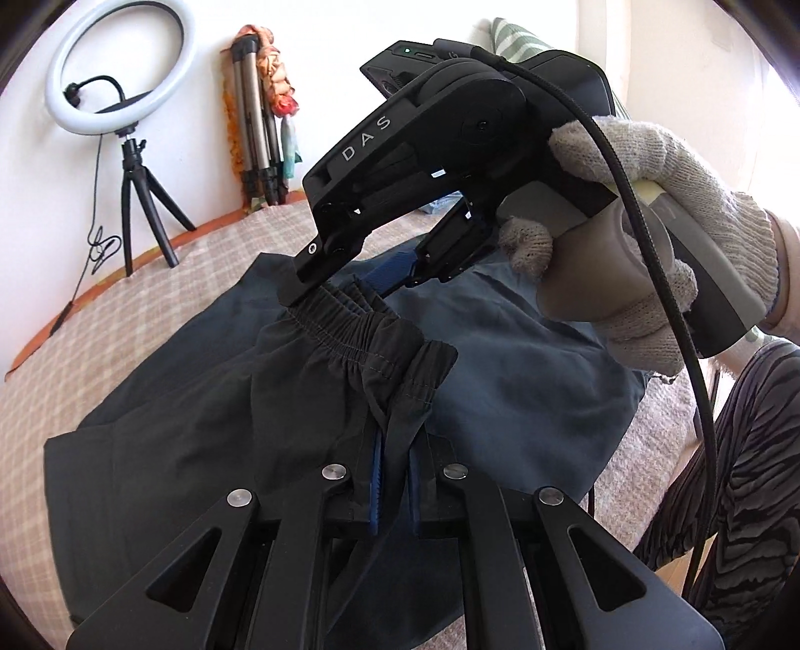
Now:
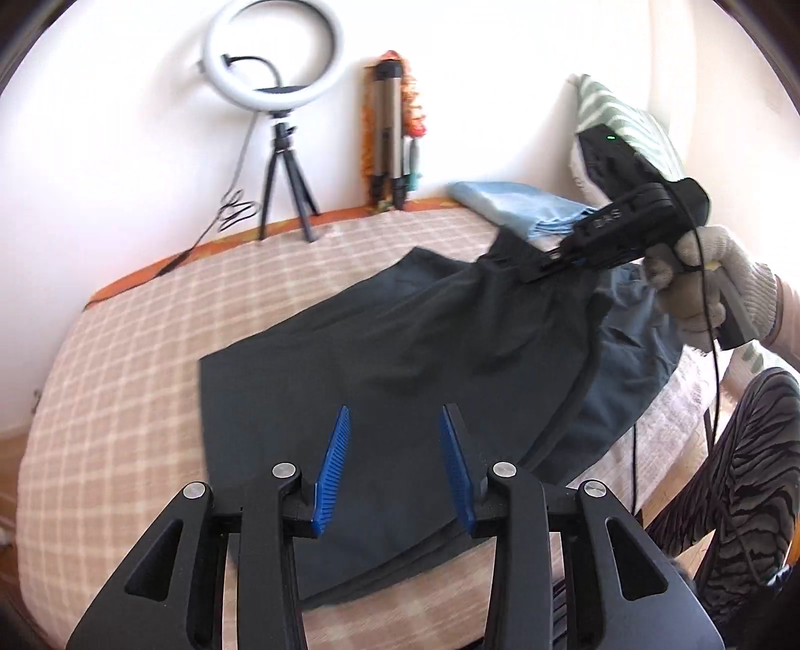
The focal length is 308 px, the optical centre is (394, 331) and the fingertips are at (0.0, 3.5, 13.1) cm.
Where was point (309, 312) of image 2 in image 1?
[141, 369]
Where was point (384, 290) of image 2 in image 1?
[219, 321]
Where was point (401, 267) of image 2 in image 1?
[243, 285]
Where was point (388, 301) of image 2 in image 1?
[217, 340]
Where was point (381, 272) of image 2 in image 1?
[220, 297]
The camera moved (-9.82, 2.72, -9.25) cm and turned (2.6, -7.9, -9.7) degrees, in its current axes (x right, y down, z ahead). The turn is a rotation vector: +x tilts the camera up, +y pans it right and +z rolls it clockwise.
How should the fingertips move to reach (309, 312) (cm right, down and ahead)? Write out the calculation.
In image 1: (141, 369)
Lens distortion: too large to triangulate
Estimated depth ≈ 31.3 cm
Right of the camera ≈ -8.8 cm
Down from the camera ≈ -2.0 cm
From the fingertips = (right, down, depth) - fingertips = (-8.8, -2.0, 31.3) - (0.0, 3.5, 13.1) = (-8.8, -5.5, 18.2) cm
Between the fingers? no
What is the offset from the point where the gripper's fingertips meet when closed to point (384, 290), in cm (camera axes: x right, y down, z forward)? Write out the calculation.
In image 1: (219, 321)
Lens distortion: too large to triangulate
Estimated depth ≈ 33.6 cm
Right of the camera = (x - centre x) * depth / focal length = (384 - 394) * 33.6 / 308 = -1.1 cm
Down from the camera = (y - centre y) * depth / focal length = (290 - 331) * 33.6 / 308 = -4.5 cm
From the fingertips = (right, down, depth) - fingertips = (-1.1, -4.5, 33.6) - (0.0, 3.5, 13.1) = (-1.1, -8.0, 20.5) cm
Between the fingers? no
